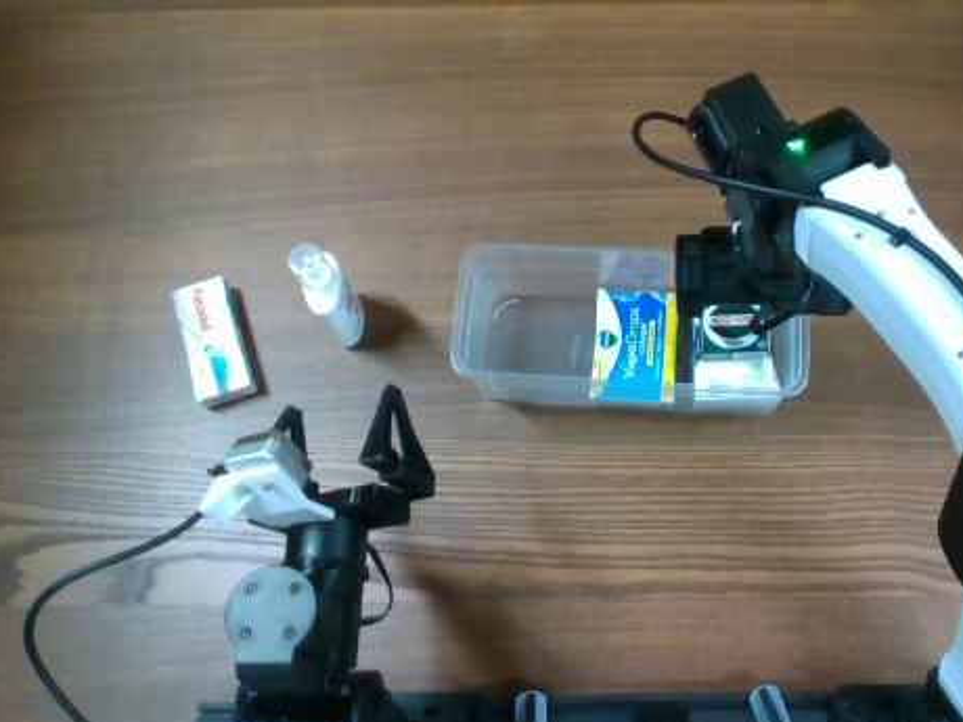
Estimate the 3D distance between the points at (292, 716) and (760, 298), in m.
0.447
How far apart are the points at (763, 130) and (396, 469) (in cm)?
35.0
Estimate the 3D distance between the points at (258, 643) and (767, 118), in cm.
46.7
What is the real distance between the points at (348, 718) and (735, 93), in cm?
49.4
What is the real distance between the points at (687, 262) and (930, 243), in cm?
27.5
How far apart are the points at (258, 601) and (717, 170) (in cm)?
41.6
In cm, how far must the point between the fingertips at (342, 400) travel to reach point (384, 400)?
5.5
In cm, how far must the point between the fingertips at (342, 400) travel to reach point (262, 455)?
7.2
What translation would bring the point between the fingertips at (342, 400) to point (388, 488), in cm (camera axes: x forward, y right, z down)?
-3.3, 4.5, 6.5
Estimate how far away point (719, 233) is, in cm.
75.6
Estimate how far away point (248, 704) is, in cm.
64.3
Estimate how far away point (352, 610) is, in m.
0.676
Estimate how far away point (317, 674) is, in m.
0.620
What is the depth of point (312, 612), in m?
0.589
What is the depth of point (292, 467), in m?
0.767
